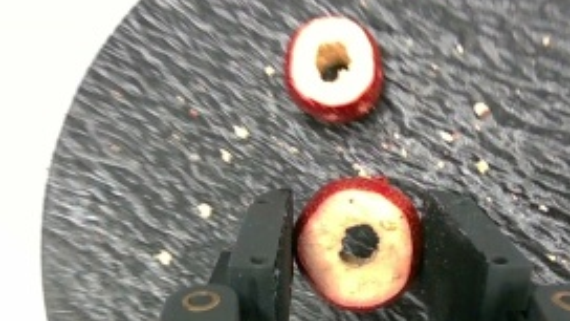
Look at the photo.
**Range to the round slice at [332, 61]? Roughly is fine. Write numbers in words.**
Five inches

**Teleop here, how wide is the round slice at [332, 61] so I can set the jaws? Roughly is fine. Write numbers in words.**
One inch

